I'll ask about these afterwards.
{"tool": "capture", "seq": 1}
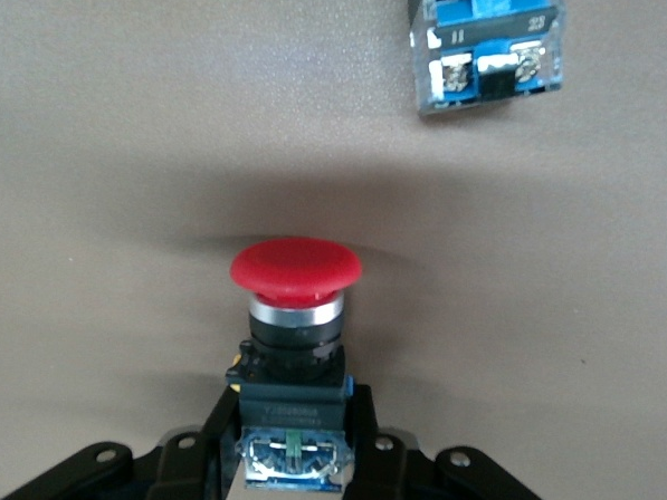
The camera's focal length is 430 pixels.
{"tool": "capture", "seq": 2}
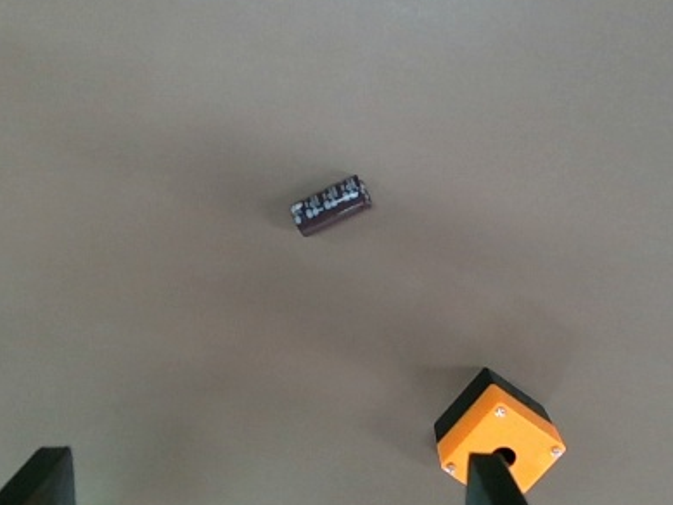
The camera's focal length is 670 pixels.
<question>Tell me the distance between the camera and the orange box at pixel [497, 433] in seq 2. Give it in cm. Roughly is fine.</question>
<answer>55</answer>
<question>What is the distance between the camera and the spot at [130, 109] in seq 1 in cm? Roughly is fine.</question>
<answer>14</answer>
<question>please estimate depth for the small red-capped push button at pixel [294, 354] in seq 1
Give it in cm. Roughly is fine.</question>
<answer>12</answer>
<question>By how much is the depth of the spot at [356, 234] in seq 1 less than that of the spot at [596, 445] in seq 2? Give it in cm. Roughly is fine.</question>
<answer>48</answer>
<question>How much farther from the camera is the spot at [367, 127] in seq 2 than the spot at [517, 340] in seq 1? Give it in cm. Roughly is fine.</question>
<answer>40</answer>
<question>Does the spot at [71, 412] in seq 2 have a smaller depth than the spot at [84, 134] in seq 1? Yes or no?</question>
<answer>No</answer>
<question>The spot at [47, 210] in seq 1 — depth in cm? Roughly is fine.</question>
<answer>15</answer>
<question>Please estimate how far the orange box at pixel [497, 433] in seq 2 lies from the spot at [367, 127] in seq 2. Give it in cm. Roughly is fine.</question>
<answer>27</answer>
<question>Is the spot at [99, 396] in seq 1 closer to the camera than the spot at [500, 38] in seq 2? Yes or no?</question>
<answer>Yes</answer>
